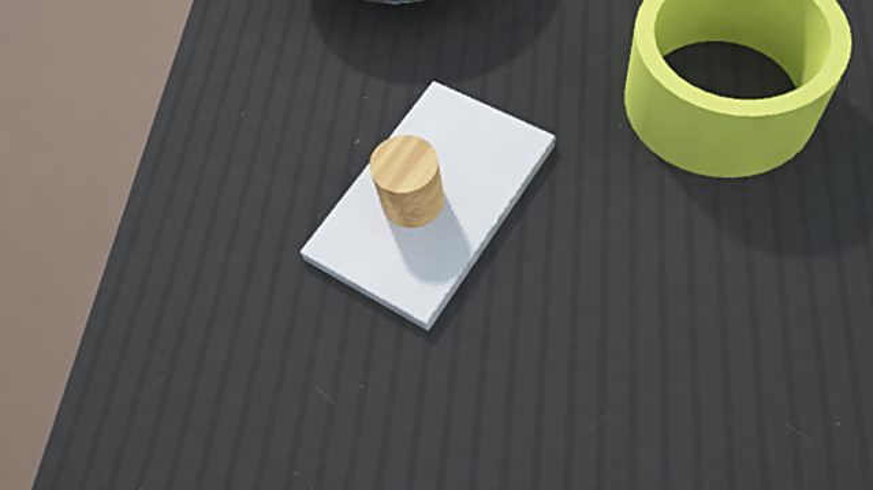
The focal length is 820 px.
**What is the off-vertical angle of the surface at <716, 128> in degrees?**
0°

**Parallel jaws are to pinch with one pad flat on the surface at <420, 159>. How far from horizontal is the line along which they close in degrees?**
90°

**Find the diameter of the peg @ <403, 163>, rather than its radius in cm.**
3.0 centimetres

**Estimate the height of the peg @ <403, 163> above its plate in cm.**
3.2 centimetres

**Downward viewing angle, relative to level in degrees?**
61°

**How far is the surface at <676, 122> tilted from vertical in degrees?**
0°

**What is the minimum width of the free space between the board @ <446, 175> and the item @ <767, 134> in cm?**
4.0 centimetres

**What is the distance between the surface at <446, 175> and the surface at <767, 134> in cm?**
14.5 centimetres

